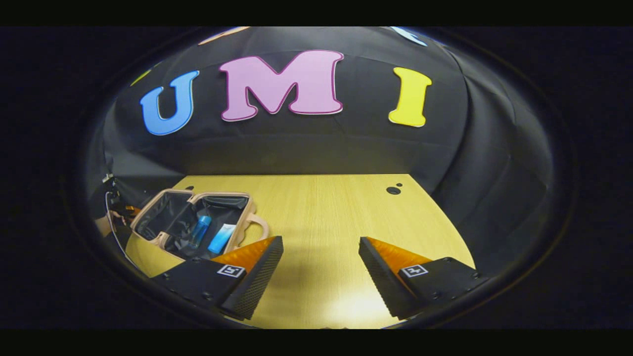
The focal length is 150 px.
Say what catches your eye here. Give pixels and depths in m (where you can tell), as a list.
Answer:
- blue bottle (199, 231): 0.302 m
- pale wooden table (336, 217): 0.408 m
- light-blue tube (221, 238): 0.298 m
- tabletop (346, 306)

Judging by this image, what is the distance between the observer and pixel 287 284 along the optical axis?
23.5 cm

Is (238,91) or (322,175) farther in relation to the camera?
(322,175)

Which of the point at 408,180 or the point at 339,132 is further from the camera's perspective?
the point at 408,180

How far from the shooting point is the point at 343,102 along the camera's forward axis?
1.191 ft

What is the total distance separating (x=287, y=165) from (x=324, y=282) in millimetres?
461

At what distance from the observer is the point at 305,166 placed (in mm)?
561

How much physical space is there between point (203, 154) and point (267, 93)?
15.30 inches

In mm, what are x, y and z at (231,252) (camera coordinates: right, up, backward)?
(-72, -60, -98)

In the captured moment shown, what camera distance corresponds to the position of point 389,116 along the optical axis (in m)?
0.40

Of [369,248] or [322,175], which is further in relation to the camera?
[322,175]

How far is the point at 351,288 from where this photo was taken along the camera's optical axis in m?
0.22

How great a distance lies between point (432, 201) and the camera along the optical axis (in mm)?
452

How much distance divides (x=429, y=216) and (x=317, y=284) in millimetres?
433

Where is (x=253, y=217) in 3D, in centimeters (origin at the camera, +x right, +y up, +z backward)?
(-16.4, -8.0, -35.6)

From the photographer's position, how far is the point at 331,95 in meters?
0.34

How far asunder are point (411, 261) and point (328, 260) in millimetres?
237

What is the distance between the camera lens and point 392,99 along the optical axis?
34.1 centimetres
